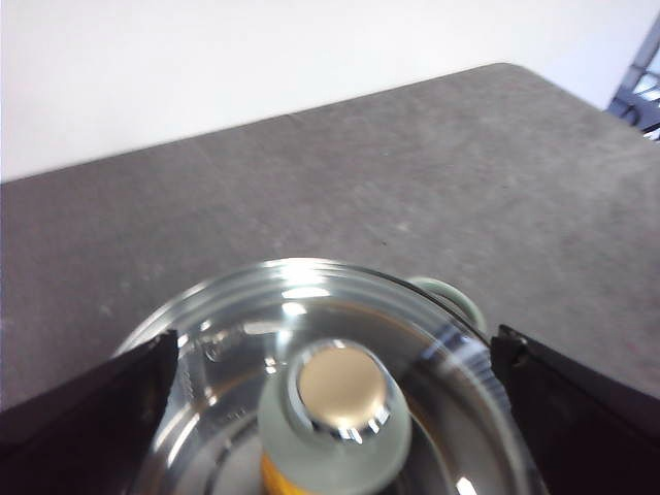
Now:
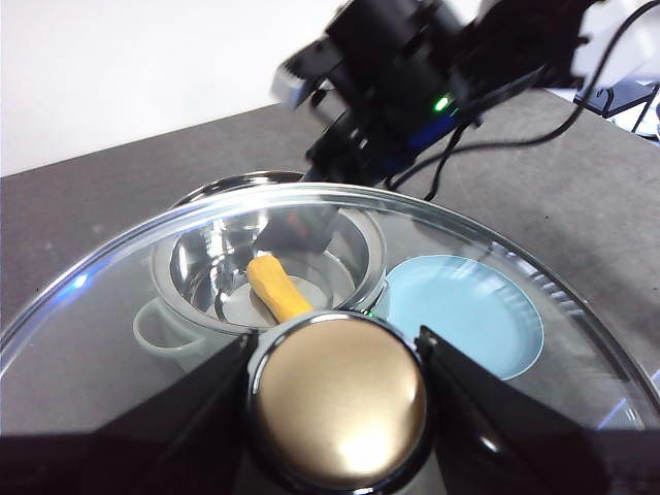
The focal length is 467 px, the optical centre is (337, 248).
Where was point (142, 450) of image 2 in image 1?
on the gripper
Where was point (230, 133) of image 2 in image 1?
[218, 157]
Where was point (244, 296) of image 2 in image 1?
out of view
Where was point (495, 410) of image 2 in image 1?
on the gripper
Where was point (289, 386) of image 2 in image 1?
moved
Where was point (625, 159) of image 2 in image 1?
out of view
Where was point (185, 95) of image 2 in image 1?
[155, 100]
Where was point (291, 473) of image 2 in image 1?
moved
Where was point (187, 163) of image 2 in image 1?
[154, 203]
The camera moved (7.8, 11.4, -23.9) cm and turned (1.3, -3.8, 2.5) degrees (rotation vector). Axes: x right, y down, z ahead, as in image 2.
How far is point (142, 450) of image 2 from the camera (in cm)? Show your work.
Same point in image 1: it moves with the camera, so can't triangulate
Estimated depth ≈ 6.8 cm
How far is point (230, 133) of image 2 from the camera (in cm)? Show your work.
Same point in image 1: (218, 157)
Lens distortion: small
With the camera's turn undone = (218, 157) rotated by (-1.3, 3.8, -2.5) degrees = (247, 174)
Parallax in y = 174 − 133 = 41 px
Pixels from centre = 174 − 248 = -74 px
Depth = (focal length × move down − pixels from centre × move ahead) ÷ parallax = (467 × 11.4 − (-74) × (-23.9)) ÷ 41 = (5323.8 − 1768.6) ÷ 41 = 3555.2 ÷ 41 = 86.7 cm
